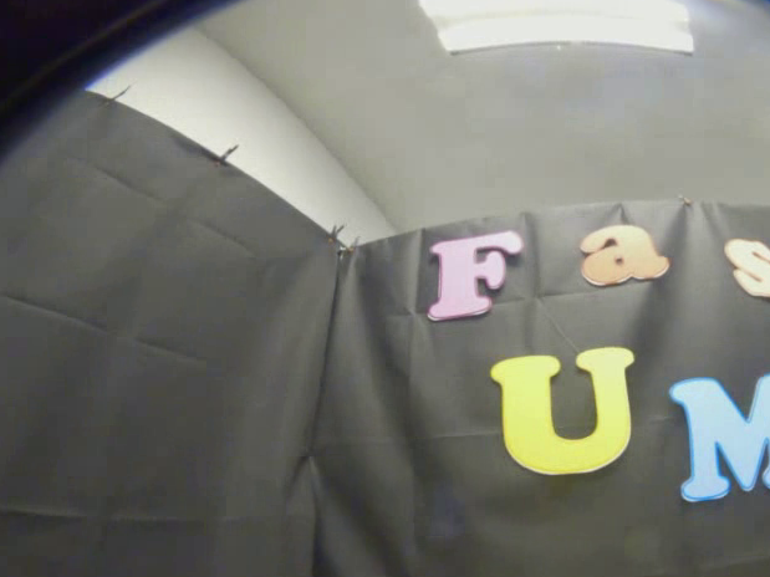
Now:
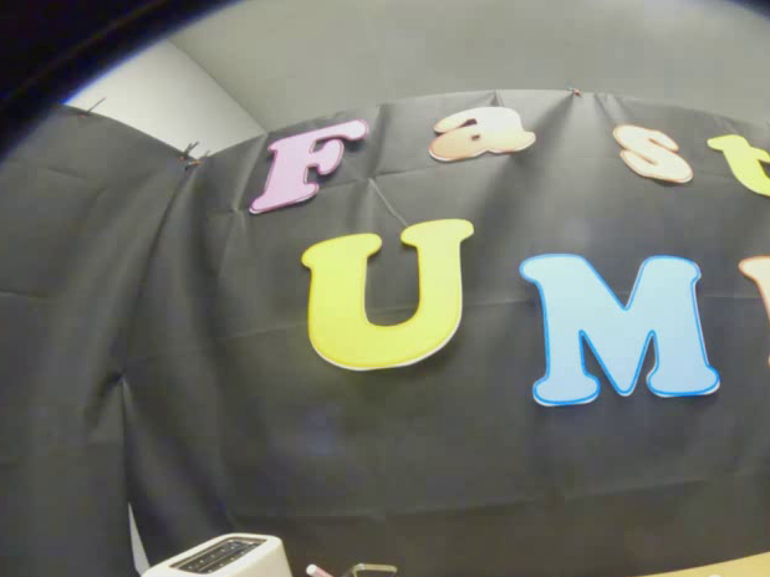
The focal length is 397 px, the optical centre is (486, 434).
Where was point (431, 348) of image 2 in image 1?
[607, 459]
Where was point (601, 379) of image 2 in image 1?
[730, 479]
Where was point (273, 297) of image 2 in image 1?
[466, 405]
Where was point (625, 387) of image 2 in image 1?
[747, 484]
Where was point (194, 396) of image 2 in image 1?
[389, 481]
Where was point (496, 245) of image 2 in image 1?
[649, 368]
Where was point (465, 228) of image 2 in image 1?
[627, 356]
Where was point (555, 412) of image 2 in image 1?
[696, 505]
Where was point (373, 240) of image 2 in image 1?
[553, 363]
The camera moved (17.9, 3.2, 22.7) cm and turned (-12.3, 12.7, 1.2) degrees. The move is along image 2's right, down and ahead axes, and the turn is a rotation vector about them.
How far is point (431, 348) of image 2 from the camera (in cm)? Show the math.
Same point in image 1: (607, 459)
Lens distortion: too large to triangulate
Depth ≈ 70.7 cm
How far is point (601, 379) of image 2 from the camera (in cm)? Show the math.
Same point in image 1: (730, 479)
Lens distortion: too large to triangulate
Depth ≈ 70.8 cm
